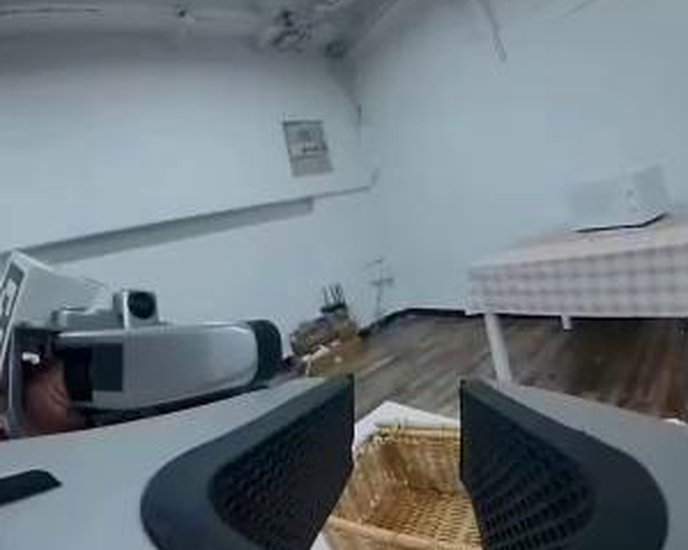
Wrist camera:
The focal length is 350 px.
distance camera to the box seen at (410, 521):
33cm
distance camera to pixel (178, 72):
247cm
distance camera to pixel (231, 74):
270cm
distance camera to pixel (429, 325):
316cm
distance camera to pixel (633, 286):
100cm
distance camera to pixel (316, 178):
317cm
